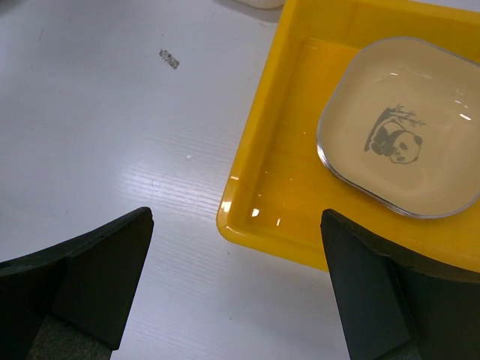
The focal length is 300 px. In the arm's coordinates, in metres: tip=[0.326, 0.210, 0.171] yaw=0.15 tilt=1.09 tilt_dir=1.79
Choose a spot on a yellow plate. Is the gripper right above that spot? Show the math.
Yellow plate: pixel (280, 187)
Going straight down, the gripper lands at: (261, 228)
Offset right in the picture: about 0.019 m
Offset up in the picture: about 0.042 m
Picture right, in the arm's axes = (cos(yaw), sin(yaw)) = (cos(0.15), sin(0.15)) = (0.989, 0.149)
Picture up, in the arm's axes = (-sin(yaw), cos(yaw)) = (-0.149, 0.989)
Move = offset right * picture right + offset up * picture up = 0.019 * (0.989, 0.149) + 0.042 * (-0.149, 0.989) = (0.013, 0.044) m
New position = tip + move = (0.326, 0.210) + (0.013, 0.044) = (0.339, 0.254) m
Distance to move = sqrt(0.013^2 + 0.044^2) = 0.046 m
Lined up (within 0.02 m)? 0.046 >= 0.02, so no
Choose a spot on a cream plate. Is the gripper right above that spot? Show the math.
Cream plate: pixel (399, 131)
Going straight down, the gripper lands at: (261, 228)
Offset right in the picture: about 0.135 m
Offset up in the picture: about 0.091 m
Picture right, in the arm's axes = (cos(yaw), sin(yaw)) = (cos(0.15), sin(0.15)) = (0.989, 0.149)
Picture up, in the arm's axes = (-sin(yaw), cos(yaw)) = (-0.149, 0.989)
Move = offset right * picture right + offset up * picture up = 0.135 * (0.989, 0.149) + 0.091 * (-0.149, 0.989) = (0.120, 0.110) m
New position = tip + move = (0.326, 0.210) + (0.120, 0.110) = (0.446, 0.320) m
Distance to move = sqrt(0.120^2 + 0.110^2) = 0.163 m
Lined up (within 0.02 m)? 0.163 >= 0.02, so no
